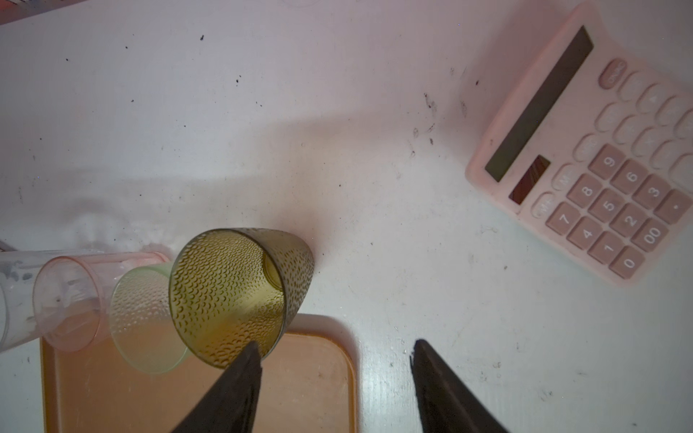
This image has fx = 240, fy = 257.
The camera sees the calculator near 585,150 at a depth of 16.1 centimeters.
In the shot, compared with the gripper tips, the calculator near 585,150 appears higher.
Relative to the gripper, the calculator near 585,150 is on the right.
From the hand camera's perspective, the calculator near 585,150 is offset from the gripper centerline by 5.1 centimeters up.
